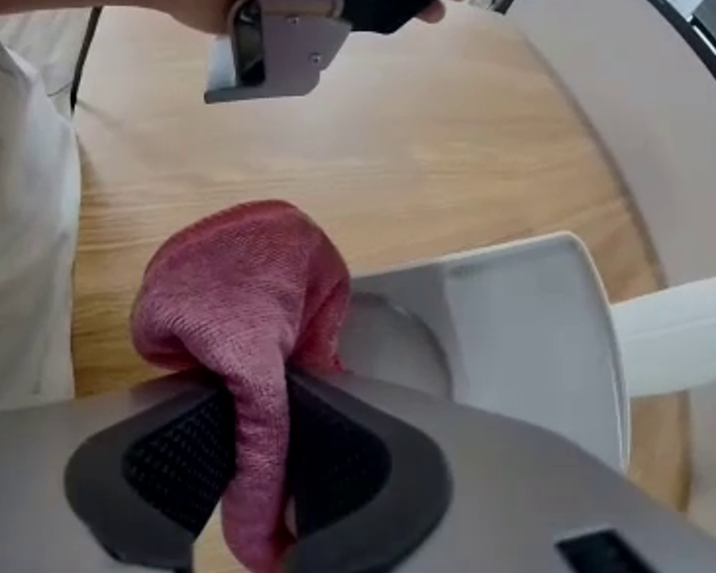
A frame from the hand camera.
Distance of the grey plastic box at (532, 338) from camera < 8cm? -> no
Point (273, 142) nearer to the lens than point (416, 26)? -> yes
Identify the one closer to the camera: point (422, 167) or point (106, 340). Answer in a sentence. -> Point (106, 340) is nearer.
need distance the grey plastic box at (532, 338) to point (106, 340)
Tell me briefly. -> 27cm or so.
Where along the depth axis is point (199, 373), counting from the camera? Answer in a sentence. -> That's 9cm.
What's the camera depth reading for point (350, 138)? Tell me briefly. -> Somewhere near 26cm.
What distance separates point (414, 203) from the camera? Tell me briefly. -> Maybe 27cm.
Between point (350, 138) and point (416, 26), what's the distance? Answer in a sentence. -> My estimate is 29cm.
